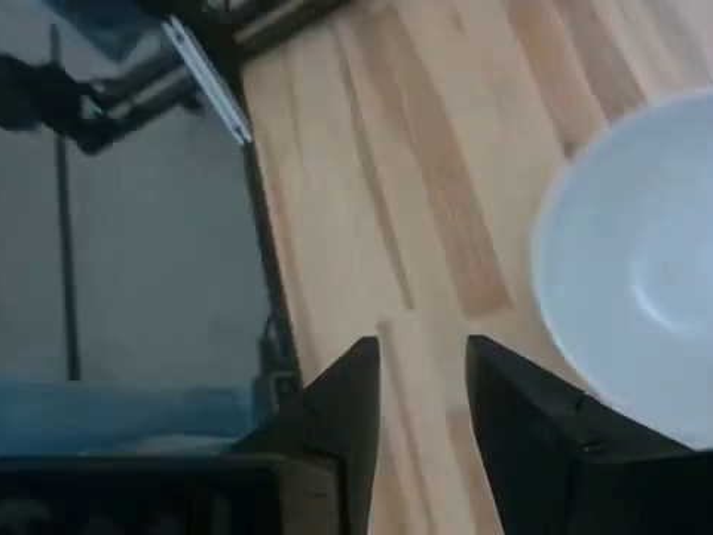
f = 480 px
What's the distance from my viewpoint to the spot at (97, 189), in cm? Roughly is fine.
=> Looking through the camera, the spot at (97, 189) is about 199 centimetres away.
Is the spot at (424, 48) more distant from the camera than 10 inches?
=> Yes
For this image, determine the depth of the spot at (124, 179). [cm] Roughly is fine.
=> The spot at (124, 179) appears at a camera distance of 193 centimetres.
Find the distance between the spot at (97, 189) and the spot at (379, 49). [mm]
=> The distance of the spot at (97, 189) from the spot at (379, 49) is about 1804 millimetres.
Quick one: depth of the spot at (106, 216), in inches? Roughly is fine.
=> From the viewpoint of this photo, the spot at (106, 216) is 76 inches away.
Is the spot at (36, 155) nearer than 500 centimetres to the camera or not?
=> Yes
